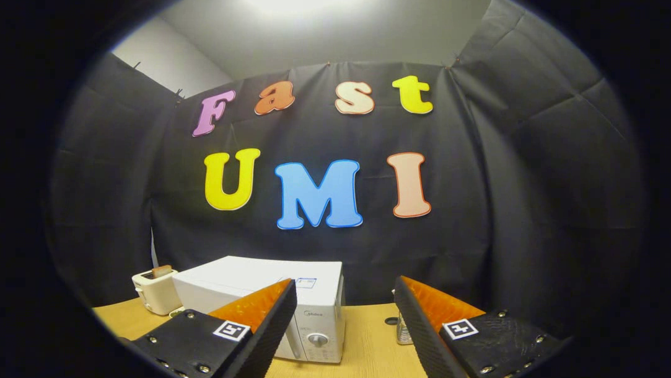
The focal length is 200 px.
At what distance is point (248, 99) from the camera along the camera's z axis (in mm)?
929

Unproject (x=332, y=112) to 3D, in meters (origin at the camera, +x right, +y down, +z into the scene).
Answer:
(-0.018, -0.396, 0.852)

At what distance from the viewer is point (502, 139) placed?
1.859 ft

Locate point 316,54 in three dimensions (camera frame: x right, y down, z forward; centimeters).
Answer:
(-22.9, -161.5, 166.4)

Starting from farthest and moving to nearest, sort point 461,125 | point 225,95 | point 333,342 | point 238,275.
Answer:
1. point 225,95
2. point 461,125
3. point 238,275
4. point 333,342

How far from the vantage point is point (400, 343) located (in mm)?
362

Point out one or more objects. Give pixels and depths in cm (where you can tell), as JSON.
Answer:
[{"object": "white box-shaped microwave", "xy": [322, 297], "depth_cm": 32.2}, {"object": "wooden bench", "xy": [367, 354]}]

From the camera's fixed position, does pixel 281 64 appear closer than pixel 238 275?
No

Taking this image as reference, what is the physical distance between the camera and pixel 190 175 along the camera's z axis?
0.869m

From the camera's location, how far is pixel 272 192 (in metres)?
0.816

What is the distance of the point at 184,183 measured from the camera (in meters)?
0.863

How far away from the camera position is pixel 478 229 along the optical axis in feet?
2.051

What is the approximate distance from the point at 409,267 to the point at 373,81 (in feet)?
3.250

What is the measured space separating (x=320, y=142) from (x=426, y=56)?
1773 mm

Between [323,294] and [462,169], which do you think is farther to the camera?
[462,169]

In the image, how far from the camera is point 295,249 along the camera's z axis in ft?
2.511

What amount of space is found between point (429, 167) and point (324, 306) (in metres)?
0.689

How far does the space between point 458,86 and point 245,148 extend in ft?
3.611
